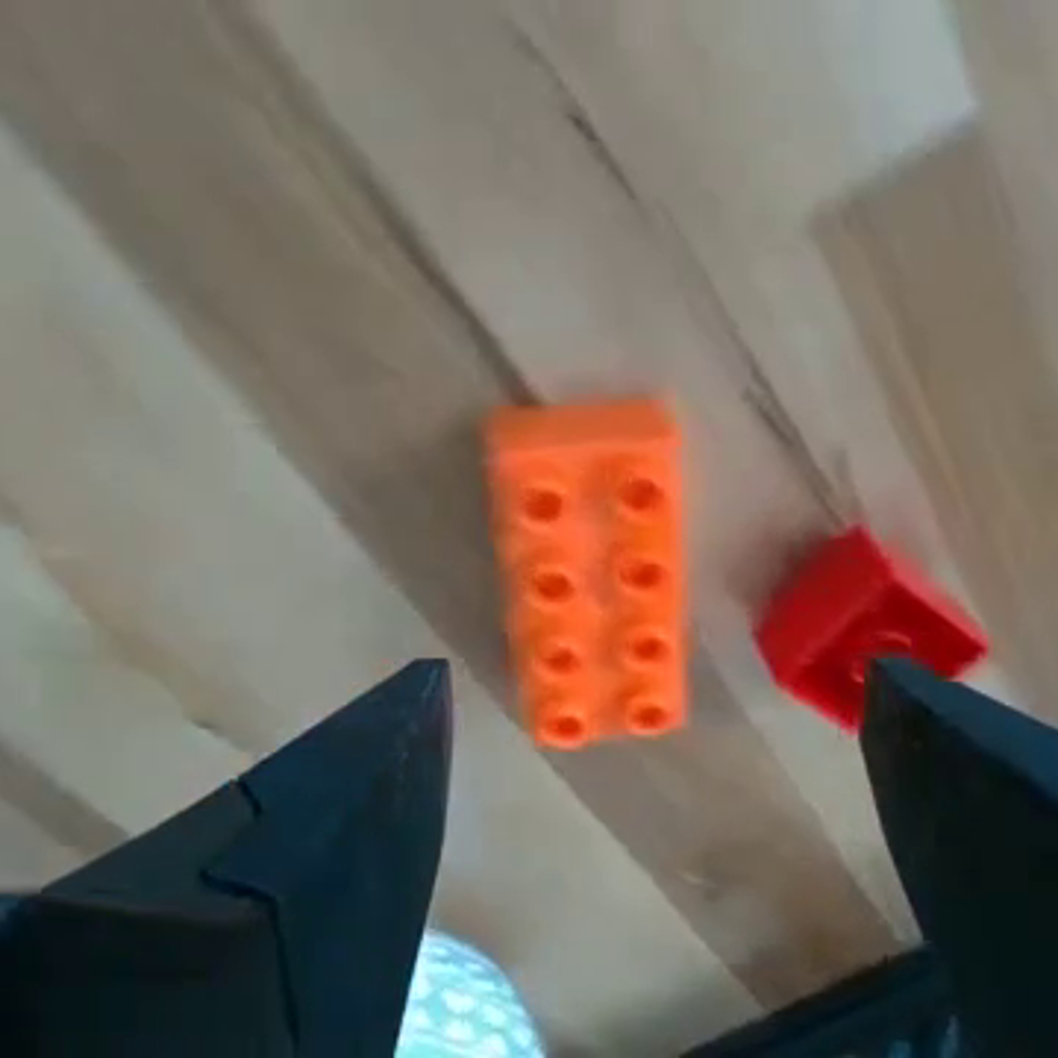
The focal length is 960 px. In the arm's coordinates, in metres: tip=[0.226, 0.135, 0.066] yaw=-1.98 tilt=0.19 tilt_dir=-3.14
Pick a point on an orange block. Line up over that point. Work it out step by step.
Orange block: pixel (583, 574)
Spot straight below the gripper: (613, 468)
Error right in the image: about -0.005 m
Error up in the image: about -0.019 m
Image right, in the arm's axes = (cos(yaw), sin(yaw)) = (cos(-1.98), sin(-1.98)) = (-0.398, -0.917)
Image up, in the arm's axes = (-sin(yaw), cos(yaw)) = (0.917, -0.398)
Move = error right * image right + error up * image up = -0.005 * (-0.398, -0.917) + (-0.019) * (0.917, -0.398) = (-0.015, 0.012) m
Goal = tip + move = (0.226, 0.135) + (-0.015, 0.012) = (0.211, 0.147) m
Length of the move = sqrt((-0.015)^2 + 0.012^2) = 0.019 m
Lined up before the move (within 0.02 m)? 0.019 < 0.02, so yes
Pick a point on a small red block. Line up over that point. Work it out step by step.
Small red block: pixel (868, 624)
Spot straight below the gripper: (613, 468)
Error right in the image: about 0.050 m
Error up in the image: about -0.036 m
Image right, in the arm's axes = (cos(yaw), sin(yaw)) = (cos(-1.98), sin(-1.98)) = (-0.398, -0.917)
Image up, in the arm's axes = (-sin(yaw), cos(yaw)) = (0.917, -0.398)
Move = error right * image right + error up * image up = 0.050 * (-0.398, -0.917) + (-0.036) * (0.917, -0.398) = (-0.053, -0.032) m
Goal = tip + move = (0.226, 0.135) + (-0.053, -0.032) = (0.173, 0.103) m
Length of the move = sqrt((-0.053)^2 + (-0.032)^2) = 0.062 m
Lined up before the move (within 0.02 m)? 0.062 >= 0.02, so no
